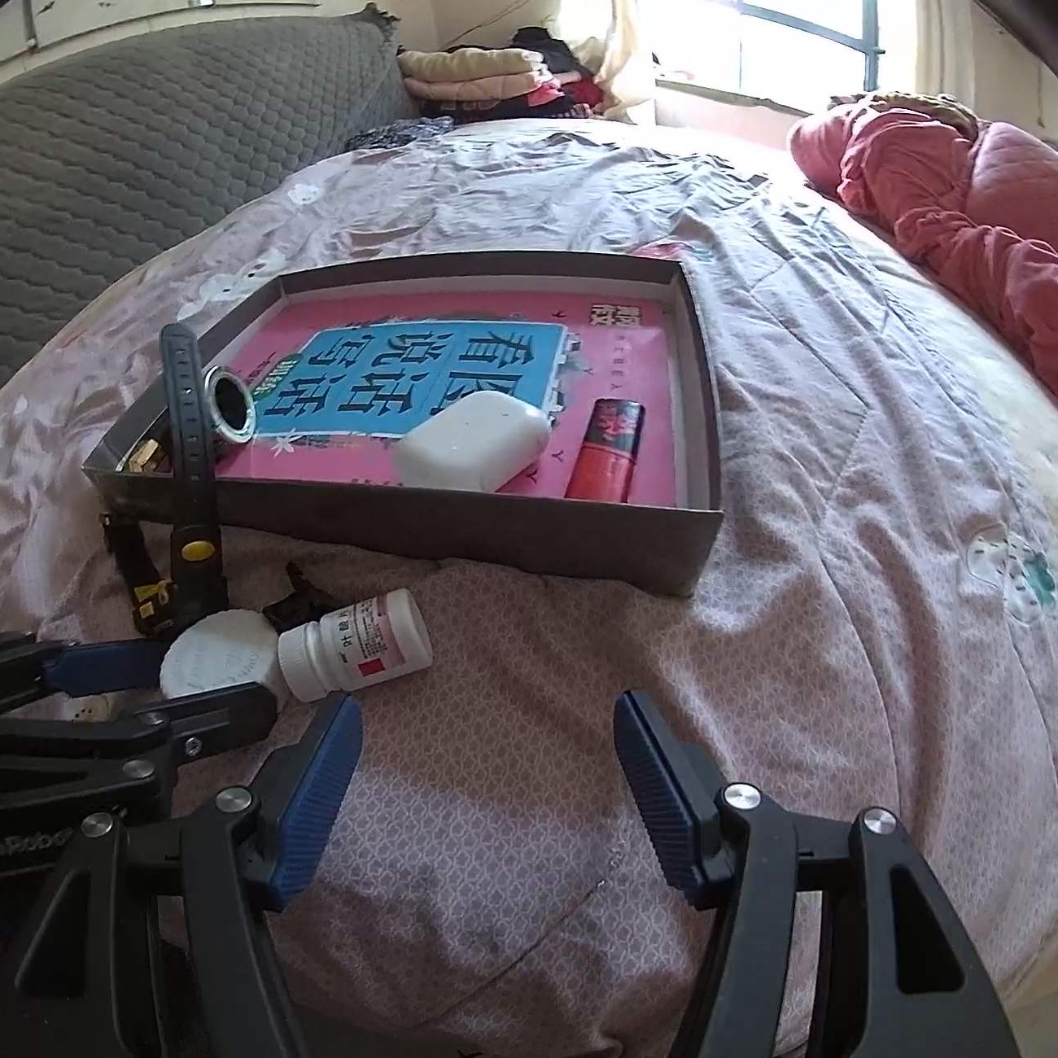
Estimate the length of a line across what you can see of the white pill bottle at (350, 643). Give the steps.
Actual span ≈ 2.5 cm
Edges: (340, 610), (365, 686)
Span in the image = sqrt((365 - 340)^2 + (686 - 610)^2) = 80 px
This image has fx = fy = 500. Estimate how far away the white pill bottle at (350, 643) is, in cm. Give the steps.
Distance from the camera = focal length * actual span / span in the image = 500 * 2.5 / 80 = 15.6 cm
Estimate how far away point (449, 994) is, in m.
0.106
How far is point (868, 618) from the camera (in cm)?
14.3
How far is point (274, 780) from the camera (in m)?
0.082
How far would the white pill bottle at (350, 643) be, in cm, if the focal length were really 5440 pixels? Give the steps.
Distance from the camera = focal length * actual span / span in the image = 5440 * 2.5 / 80 = 170.0 cm
